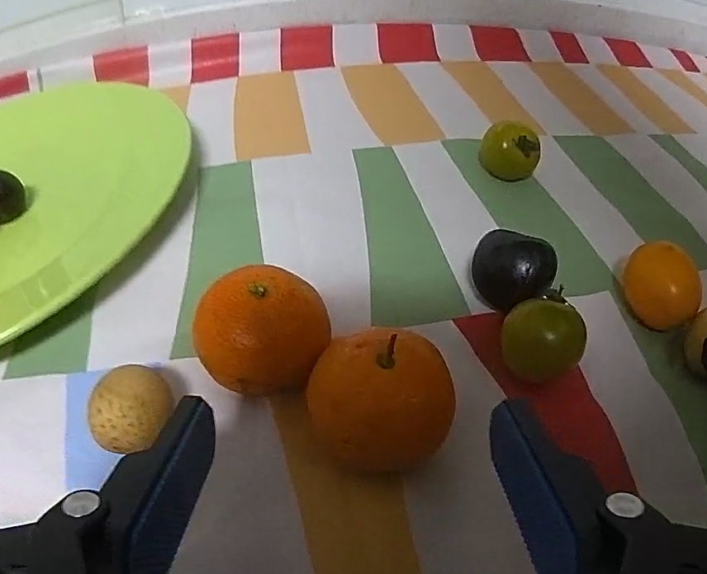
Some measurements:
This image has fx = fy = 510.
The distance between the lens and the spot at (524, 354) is 148 millimeters.
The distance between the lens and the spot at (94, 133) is 250 millimeters.
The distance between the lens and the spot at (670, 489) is 129 millimeters.
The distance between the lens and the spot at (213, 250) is 200 millimeters.
